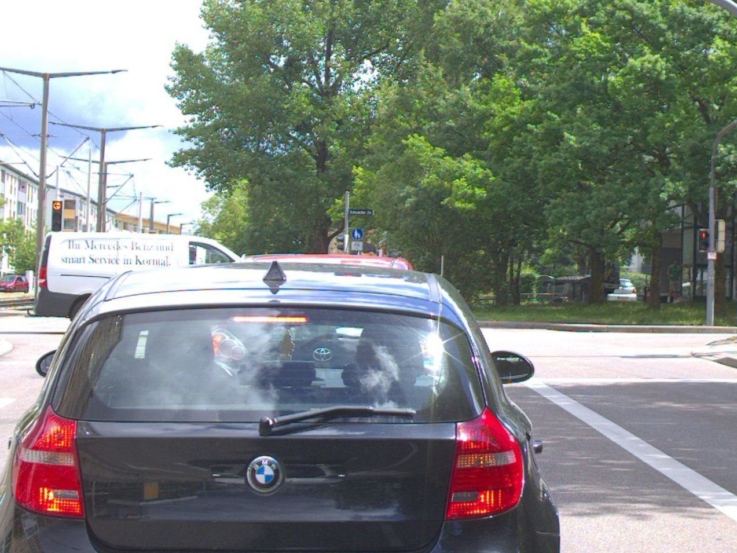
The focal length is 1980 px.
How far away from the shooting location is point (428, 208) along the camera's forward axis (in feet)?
219

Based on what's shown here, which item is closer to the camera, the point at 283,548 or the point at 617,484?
the point at 283,548

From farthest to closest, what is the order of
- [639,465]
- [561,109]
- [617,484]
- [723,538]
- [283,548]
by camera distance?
[561,109] → [639,465] → [617,484] → [723,538] → [283,548]

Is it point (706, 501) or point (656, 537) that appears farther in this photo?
point (706, 501)

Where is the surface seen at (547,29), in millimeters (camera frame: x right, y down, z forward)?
(6228, -8507, 68852)

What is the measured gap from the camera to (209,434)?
5380mm

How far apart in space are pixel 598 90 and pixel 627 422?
41.5 m

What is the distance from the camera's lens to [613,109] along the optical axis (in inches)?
2322

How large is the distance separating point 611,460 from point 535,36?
55.9m

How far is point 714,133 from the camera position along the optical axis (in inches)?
2192

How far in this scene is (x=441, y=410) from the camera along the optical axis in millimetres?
5831

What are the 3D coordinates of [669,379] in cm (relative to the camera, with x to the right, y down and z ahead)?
(357, 122, 2354)

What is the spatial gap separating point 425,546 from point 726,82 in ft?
173

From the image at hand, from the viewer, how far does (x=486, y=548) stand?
17.7ft

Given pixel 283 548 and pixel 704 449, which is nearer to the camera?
pixel 283 548

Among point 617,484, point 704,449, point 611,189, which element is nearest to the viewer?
point 617,484

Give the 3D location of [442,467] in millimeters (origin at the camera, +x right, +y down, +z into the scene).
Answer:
(198, 509, 5337)

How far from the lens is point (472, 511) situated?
212 inches

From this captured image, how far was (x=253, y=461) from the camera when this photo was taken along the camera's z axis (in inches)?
207

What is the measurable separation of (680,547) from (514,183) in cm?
5361

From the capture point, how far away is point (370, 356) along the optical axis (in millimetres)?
6558

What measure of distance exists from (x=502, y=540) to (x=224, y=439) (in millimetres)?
794

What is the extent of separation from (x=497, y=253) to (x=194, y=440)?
6626 centimetres
